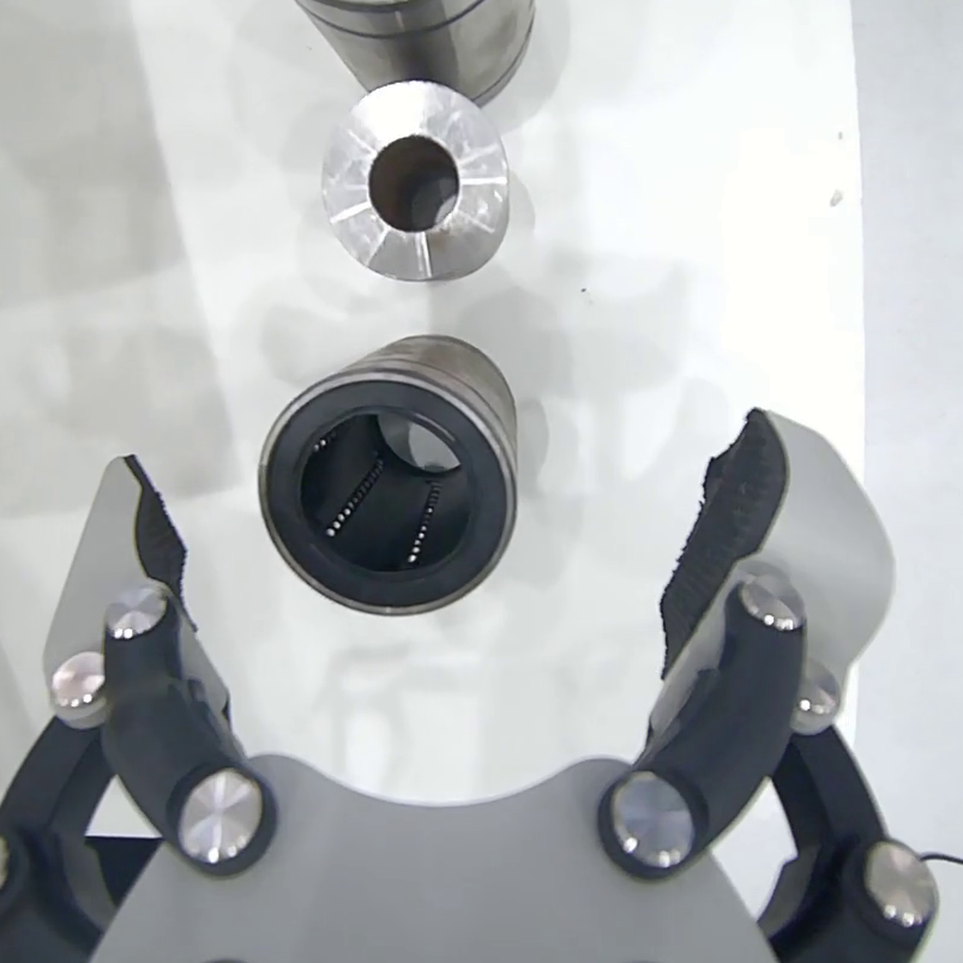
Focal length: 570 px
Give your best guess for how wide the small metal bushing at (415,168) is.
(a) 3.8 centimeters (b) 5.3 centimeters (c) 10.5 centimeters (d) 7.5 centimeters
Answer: a
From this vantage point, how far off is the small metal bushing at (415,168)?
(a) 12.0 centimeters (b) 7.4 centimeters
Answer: a
